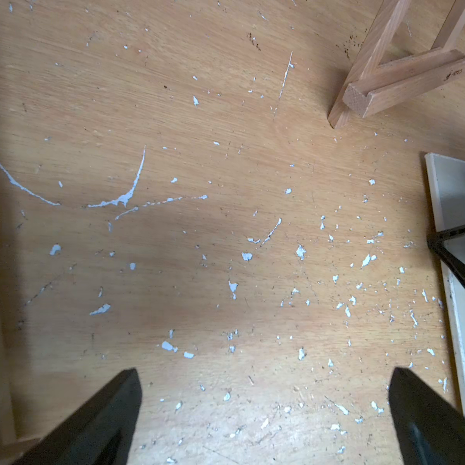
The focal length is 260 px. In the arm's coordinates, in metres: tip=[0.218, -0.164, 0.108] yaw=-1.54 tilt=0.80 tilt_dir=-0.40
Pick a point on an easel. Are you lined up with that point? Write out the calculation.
Easel: at (378, 88)
Spot straight below the gripper: (202, 343)
Error right in the image ≈ 0.135 m
Error up in the image ≈ 0.202 m
Image right, in the arm's axes = (cos(yaw), sin(yaw)) = (cos(-1.54), sin(-1.54)) = (0.031, -1.000)
Image up, in the arm's axes = (-sin(yaw), cos(yaw)) = (1.000, 0.031)
Move = error right × image right + error up × image up = 0.135 × (0.031, -1.000) + 0.202 × (1.000, 0.031) = (0.206, -0.129) m
New position = tip + move = (0.218, -0.164) + (0.206, -0.129) = (0.424, -0.293) m
Length of the move = √(0.206² + (-0.129)²) = 0.243 m
Lined up (within 0.02 m)? 0.243 ≥ 0.02, so no
